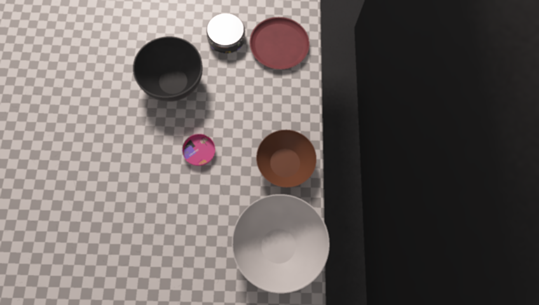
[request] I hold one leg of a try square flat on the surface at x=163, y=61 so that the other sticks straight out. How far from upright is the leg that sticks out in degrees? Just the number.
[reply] 44
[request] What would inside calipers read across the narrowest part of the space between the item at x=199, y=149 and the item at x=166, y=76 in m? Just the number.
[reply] 0.075
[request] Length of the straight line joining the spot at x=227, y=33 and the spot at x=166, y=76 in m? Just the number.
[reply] 0.161
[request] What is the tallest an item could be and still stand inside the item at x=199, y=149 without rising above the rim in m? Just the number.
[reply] 0.011
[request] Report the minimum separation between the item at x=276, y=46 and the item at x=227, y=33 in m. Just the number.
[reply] 0.011
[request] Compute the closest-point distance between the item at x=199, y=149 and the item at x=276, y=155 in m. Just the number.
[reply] 0.088
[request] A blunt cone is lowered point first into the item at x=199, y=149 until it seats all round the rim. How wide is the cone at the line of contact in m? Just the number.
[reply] 0.065
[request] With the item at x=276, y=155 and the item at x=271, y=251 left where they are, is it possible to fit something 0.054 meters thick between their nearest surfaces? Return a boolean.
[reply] False
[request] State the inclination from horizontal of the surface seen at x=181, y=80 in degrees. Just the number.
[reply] 0
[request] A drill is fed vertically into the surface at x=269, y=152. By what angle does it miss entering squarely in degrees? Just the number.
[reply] 46
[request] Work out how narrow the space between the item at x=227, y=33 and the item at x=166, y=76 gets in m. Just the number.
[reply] 0.051
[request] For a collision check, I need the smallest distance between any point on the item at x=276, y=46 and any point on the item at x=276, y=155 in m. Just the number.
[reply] 0.154
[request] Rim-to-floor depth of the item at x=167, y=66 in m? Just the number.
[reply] 0.066
